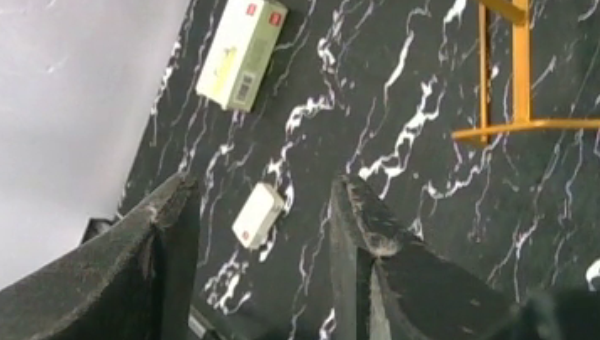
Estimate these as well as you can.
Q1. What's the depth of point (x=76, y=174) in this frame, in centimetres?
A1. 89.0 cm

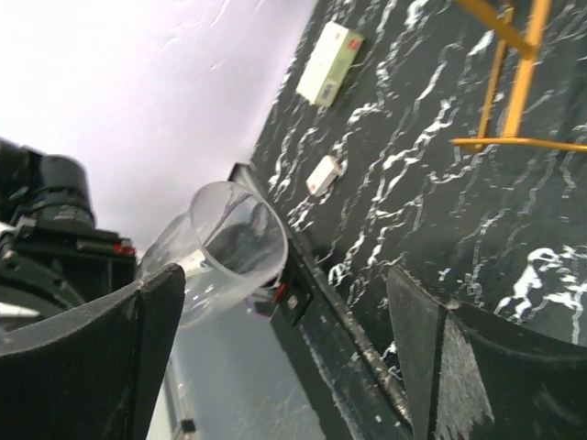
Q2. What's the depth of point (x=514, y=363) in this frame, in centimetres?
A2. 5.8 cm

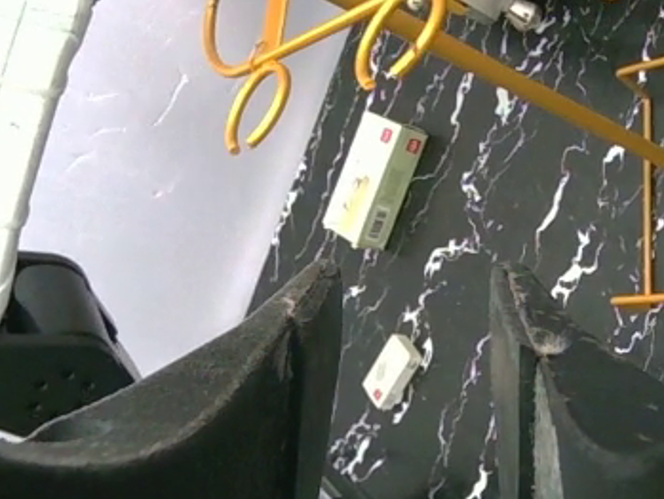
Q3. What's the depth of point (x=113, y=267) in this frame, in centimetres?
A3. 86.1 cm

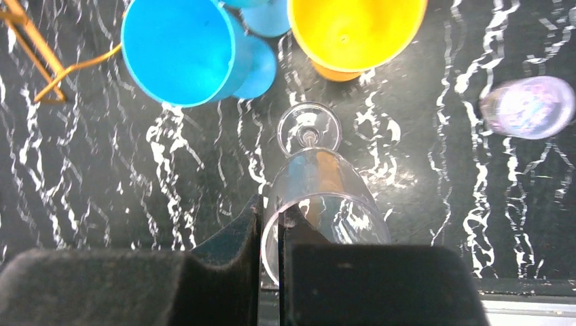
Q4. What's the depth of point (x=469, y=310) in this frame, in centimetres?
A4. 3.0 cm

